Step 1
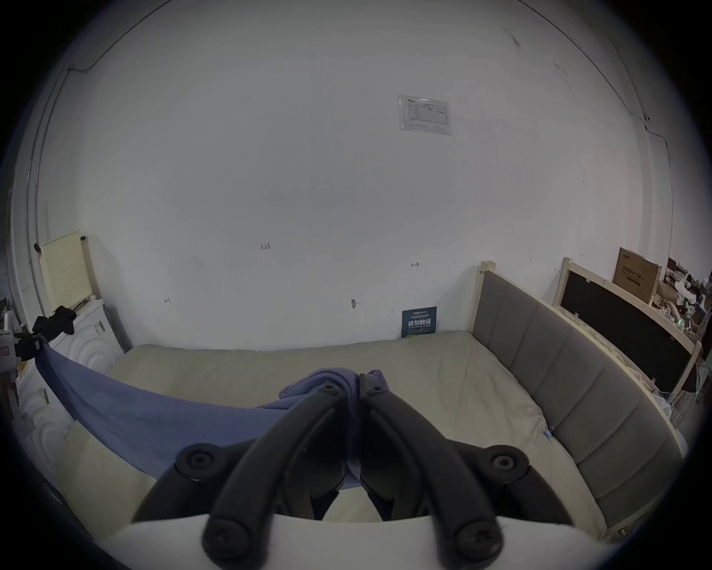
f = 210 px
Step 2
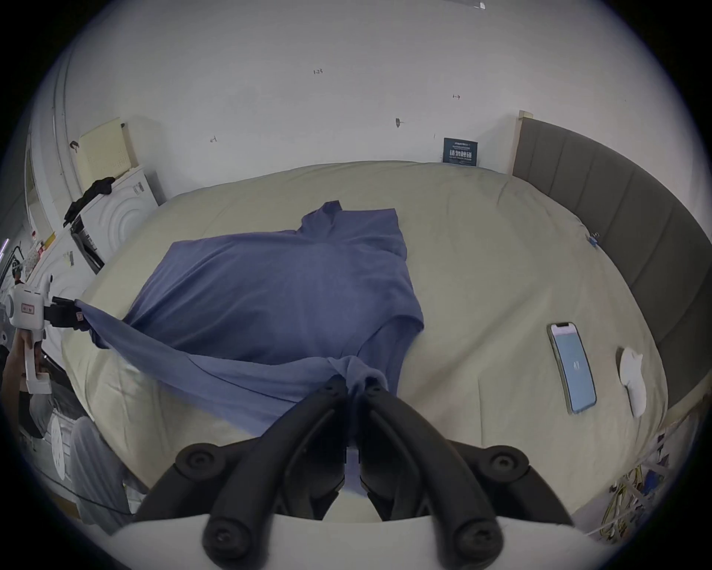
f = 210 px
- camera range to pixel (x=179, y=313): 290 mm
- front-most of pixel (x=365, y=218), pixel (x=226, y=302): Pixel (x=226, y=302)
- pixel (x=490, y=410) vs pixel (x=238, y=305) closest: Pixel (x=490, y=410)
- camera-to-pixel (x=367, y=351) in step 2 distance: 239 mm
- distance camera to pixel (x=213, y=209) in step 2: 627 mm
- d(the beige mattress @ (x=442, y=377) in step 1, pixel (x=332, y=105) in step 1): 1088 mm
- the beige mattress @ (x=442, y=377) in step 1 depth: 680 mm
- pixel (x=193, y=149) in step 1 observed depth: 583 mm
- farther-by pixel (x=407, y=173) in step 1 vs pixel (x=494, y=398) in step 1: 190 mm
